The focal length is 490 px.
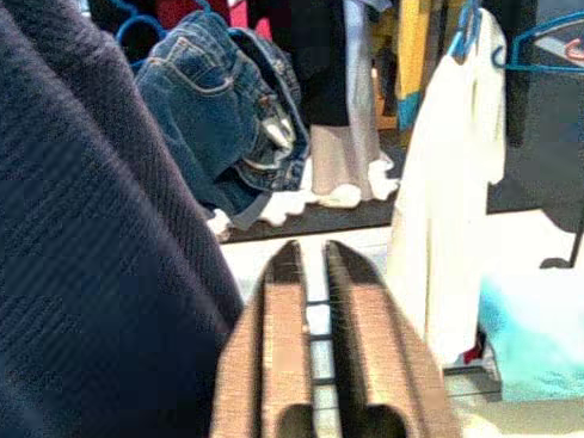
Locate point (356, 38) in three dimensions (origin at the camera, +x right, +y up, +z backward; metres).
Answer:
(0.097, 0.273, -0.716)

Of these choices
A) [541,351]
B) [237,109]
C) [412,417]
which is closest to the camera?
[412,417]

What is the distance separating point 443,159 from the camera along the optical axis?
24.82 inches

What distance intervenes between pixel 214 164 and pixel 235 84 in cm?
9.8

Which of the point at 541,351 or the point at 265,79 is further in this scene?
the point at 541,351

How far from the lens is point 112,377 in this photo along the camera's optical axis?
0.084 meters

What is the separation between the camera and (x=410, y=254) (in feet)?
2.162

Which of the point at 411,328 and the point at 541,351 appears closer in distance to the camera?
the point at 411,328

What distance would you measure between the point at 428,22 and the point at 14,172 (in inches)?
26.96

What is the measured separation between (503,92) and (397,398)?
0.732 metres

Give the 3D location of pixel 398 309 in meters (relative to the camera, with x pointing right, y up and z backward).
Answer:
(0.017, -0.015, -0.081)

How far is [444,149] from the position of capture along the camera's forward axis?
0.625m

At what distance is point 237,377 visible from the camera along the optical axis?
2.77 inches

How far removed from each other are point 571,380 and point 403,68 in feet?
2.077

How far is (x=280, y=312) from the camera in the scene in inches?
3.10

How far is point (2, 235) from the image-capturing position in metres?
0.070

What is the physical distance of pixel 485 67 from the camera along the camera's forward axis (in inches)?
25.71

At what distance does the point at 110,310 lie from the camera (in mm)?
80

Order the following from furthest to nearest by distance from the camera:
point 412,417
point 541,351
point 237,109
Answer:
point 541,351
point 237,109
point 412,417

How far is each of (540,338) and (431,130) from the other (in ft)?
1.694

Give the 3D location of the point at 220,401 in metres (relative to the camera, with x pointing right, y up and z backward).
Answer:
(-0.010, -0.025, -0.068)

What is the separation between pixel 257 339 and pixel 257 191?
55.9cm
